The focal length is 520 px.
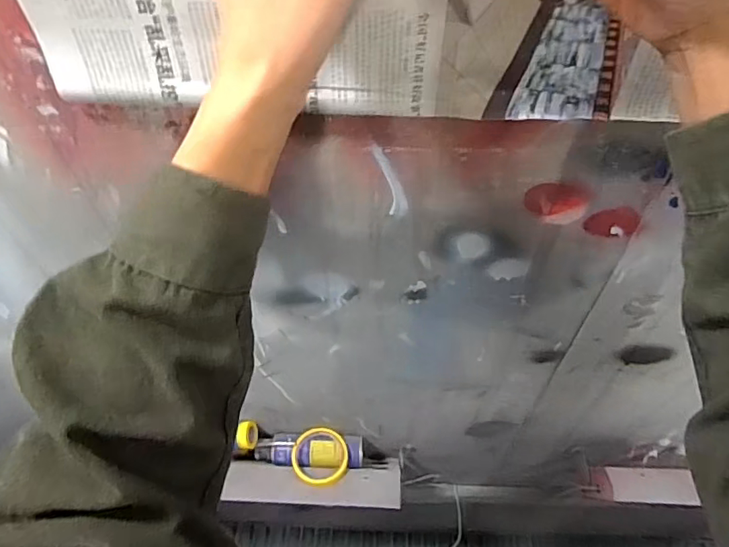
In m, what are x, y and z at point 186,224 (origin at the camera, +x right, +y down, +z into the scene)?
(-0.082, -0.022, 0.238)

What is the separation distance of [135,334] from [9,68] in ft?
0.81

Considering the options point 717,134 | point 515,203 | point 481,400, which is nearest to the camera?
point 717,134

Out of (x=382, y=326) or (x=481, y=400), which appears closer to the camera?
(x=382, y=326)

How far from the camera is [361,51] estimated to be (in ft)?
1.09

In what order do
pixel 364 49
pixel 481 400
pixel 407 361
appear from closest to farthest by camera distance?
pixel 364 49 → pixel 407 361 → pixel 481 400

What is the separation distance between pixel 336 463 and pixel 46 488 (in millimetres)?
646

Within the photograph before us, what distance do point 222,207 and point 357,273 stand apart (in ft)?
0.97

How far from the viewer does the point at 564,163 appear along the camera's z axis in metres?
0.41

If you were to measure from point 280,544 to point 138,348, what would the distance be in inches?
27.34

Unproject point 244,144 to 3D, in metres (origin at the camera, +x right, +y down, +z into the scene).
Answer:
(-0.054, -0.058, 0.232)

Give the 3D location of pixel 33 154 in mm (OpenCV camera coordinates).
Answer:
(-267, -96, 419)

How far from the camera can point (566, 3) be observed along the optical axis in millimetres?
309

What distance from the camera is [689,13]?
0.781ft

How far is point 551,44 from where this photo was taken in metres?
0.33

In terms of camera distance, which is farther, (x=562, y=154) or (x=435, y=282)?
(x=435, y=282)

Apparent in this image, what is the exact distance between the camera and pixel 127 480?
0.803 feet

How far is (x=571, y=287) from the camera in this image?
0.54 m

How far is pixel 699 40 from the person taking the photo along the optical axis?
0.820 feet

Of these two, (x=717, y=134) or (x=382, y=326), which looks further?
(x=382, y=326)

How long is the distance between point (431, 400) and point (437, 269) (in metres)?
0.31

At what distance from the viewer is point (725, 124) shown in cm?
26.2
